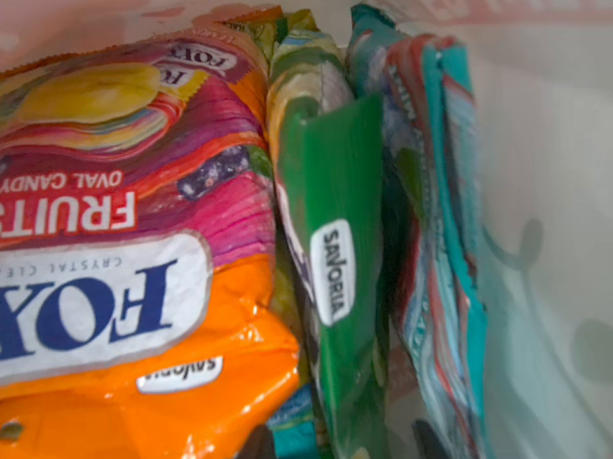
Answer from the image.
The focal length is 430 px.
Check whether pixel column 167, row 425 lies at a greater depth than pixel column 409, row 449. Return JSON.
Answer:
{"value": true}
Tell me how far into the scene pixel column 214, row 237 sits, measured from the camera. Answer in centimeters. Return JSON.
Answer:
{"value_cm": 12.4}
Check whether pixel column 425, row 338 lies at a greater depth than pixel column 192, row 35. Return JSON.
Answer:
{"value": false}
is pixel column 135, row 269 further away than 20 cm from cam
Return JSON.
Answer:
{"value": false}
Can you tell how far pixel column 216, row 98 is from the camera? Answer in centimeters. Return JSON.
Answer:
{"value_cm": 14.5}
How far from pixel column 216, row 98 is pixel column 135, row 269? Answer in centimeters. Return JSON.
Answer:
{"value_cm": 5.8}
